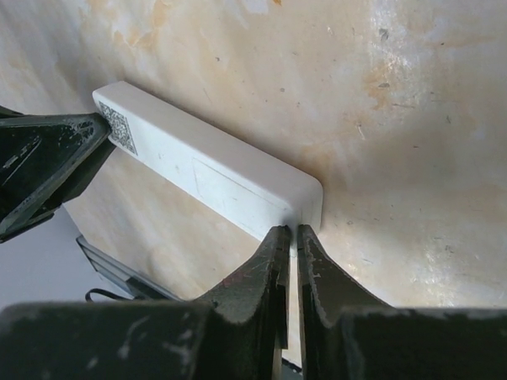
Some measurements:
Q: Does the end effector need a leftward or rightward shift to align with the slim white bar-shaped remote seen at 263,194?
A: From what I can see, left.
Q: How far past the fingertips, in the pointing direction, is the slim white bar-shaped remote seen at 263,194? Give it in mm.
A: 8 mm.
